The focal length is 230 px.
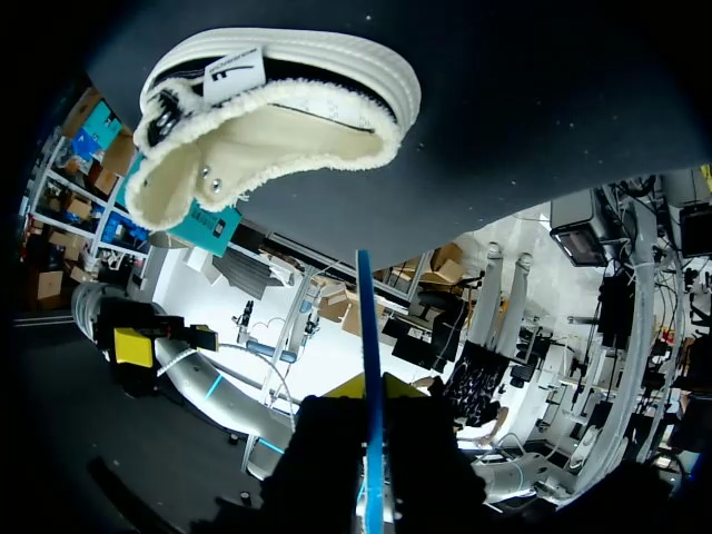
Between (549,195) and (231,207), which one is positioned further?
(231,207)

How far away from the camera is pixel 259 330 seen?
10.120 feet

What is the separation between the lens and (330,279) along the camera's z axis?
1.449 meters

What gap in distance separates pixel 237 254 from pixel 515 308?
10.877 feet

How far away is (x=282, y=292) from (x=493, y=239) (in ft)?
9.179

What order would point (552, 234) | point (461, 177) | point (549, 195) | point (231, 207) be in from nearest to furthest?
point (549, 195), point (461, 177), point (231, 207), point (552, 234)

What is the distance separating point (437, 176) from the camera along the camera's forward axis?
0.176 metres

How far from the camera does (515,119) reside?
8.8 centimetres

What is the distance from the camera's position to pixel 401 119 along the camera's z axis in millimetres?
94

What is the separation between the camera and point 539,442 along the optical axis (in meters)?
3.417

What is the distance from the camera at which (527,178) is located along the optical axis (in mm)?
126

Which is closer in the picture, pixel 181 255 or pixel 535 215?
pixel 535 215

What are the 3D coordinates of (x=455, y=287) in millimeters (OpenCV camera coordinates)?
(953, 33, 2520)

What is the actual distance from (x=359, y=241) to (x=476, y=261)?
6.456 feet

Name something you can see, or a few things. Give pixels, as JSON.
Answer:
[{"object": "thin blue strip", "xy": [368, 334]}]

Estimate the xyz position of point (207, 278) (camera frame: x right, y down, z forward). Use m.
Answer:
(-2.554, -0.094, 3.010)

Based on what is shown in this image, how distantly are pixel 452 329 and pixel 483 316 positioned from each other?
2.817ft

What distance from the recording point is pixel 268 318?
10.498ft
